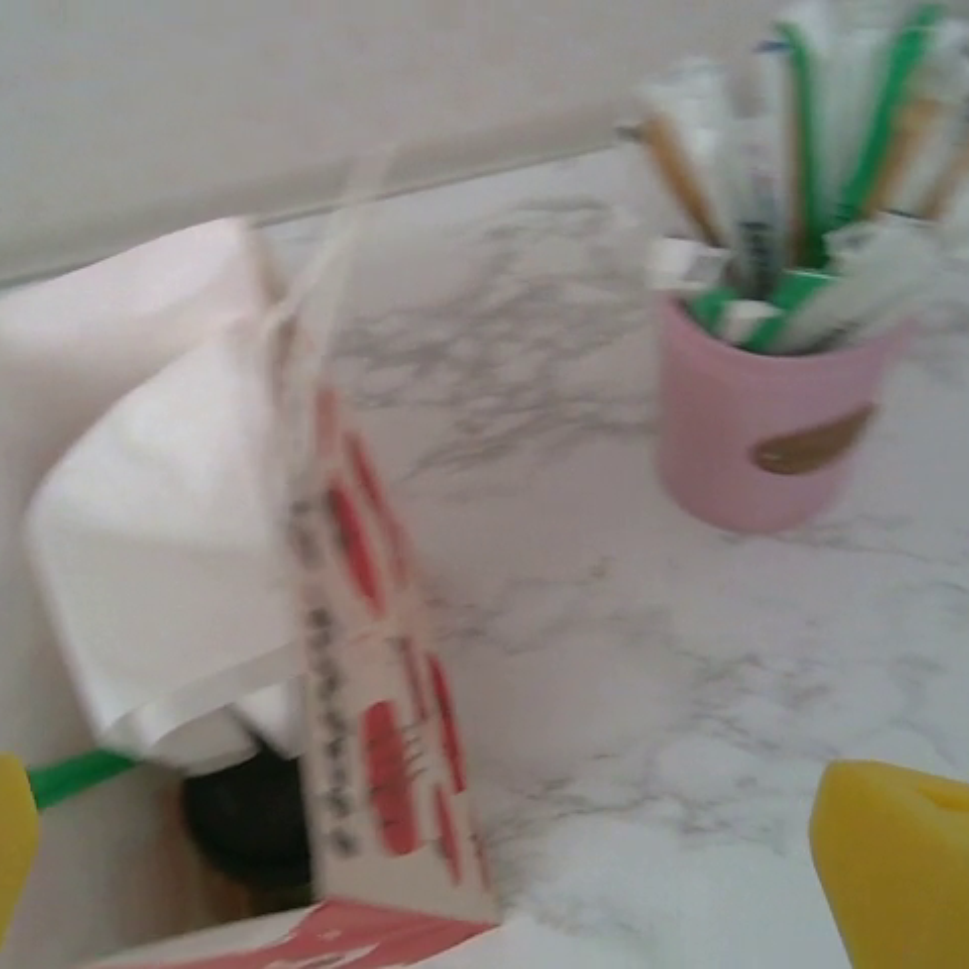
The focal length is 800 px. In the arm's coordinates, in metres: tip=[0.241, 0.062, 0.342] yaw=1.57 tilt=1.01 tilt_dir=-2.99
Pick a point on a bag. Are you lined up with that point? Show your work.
Bag: at (380, 707)
Spot straight below the gripper: (600, 935)
Gap right in the image ≈ -0.050 m
Gap up in the image ≈ 0.056 m
Image right, in the arm's axes = (cos(yaw), sin(yaw)) = (cos(1.57), sin(1.57)) = (0.001, 1.000)
Image up, in the arm's axes = (-sin(yaw), cos(yaw)) = (-1.000, 0.001)
Move = gap right × image right + gap up × image up = -0.050 × (0.001, 1.000) + 0.056 × (-1.000, 0.001) = (-0.056, -0.050) m
Target = tip + move = (0.241, 0.062) + (-0.056, -0.050) = (0.185, 0.012) m
Distance to move = √((-0.056)² + (-0.050)²) = 0.075 m
Lined up (within 0.02 m)? 0.075 ≥ 0.02, so no
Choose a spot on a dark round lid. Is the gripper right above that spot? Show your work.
Dark round lid: at (247, 818)
Spot straight below the gripper: (600, 935)
Gap right in the image ≈ -0.115 m
Gap up in the image ≈ 0.033 m
Image right, in the arm's axes = (cos(yaw), sin(yaw)) = (cos(1.57), sin(1.57)) = (0.001, 1.000)
Image up, in the arm's axes = (-sin(yaw), cos(yaw)) = (-1.000, 0.001)
Move = gap right × image right + gap up × image up = -0.115 × (0.001, 1.000) + 0.033 × (-1.000, 0.001) = (-0.033, -0.115) m
Target = tip + move = (0.241, 0.062) + (-0.033, -0.115) = (0.208, -0.053) m
Distance to move = √((-0.033)² + (-0.115)²) = 0.120 m
Lined up (within 0.02 m)? 0.120 ≥ 0.02, so no
